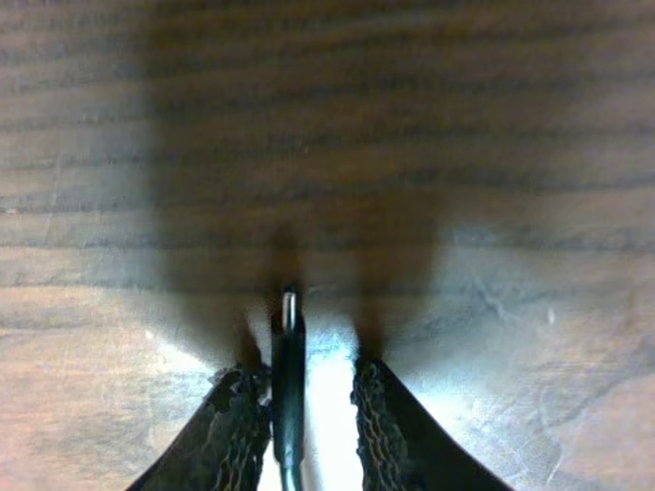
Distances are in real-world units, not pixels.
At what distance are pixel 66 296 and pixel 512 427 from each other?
10.2 centimetres

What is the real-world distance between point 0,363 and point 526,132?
0.399ft

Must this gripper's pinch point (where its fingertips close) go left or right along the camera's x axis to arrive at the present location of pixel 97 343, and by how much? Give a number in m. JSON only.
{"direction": "left", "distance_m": 0.044}

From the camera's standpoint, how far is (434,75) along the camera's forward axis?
7.1cm

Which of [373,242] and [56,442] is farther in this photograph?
[56,442]

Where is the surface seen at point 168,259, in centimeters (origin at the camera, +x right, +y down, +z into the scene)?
(-3.2, 0.3, 8.6)

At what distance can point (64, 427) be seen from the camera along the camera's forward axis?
107mm

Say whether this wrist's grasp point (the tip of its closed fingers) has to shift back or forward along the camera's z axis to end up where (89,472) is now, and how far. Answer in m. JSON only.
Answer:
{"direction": "forward", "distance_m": 0.019}

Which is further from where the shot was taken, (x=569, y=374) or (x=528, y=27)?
(x=569, y=374)

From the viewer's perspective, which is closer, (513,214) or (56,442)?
(513,214)

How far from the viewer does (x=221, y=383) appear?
0.289 feet

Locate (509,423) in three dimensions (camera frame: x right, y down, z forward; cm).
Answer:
(4.0, 4.0, 10.1)

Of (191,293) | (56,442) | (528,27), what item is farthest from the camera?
(56,442)

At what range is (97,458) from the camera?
112 mm

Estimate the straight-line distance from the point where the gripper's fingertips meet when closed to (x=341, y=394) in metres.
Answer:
0.012

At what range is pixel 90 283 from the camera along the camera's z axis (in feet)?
0.291

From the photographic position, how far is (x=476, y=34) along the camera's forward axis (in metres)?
0.068

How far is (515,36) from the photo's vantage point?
0.224 ft

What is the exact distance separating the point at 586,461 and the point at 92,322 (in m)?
0.116

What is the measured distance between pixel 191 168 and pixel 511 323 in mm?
68

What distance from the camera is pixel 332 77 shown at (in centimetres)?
7.1

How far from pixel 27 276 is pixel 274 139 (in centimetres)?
6.1

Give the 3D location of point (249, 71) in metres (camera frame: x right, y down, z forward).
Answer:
(-0.013, -0.028, 0.071)

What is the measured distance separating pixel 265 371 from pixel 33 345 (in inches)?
2.12

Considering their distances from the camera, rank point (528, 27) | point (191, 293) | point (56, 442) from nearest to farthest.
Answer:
point (528, 27), point (191, 293), point (56, 442)

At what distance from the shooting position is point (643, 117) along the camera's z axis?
0.073m

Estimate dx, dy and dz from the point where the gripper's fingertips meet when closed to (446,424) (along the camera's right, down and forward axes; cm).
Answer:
(3.4, 0.6, 0.8)
